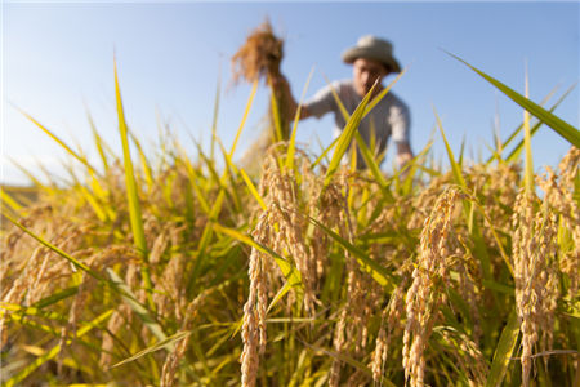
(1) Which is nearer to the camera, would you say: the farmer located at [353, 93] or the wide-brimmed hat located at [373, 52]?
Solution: The nearer to the camera, of the farmer located at [353, 93] and the wide-brimmed hat located at [373, 52], is the farmer.
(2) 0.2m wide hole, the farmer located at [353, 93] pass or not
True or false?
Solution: False.
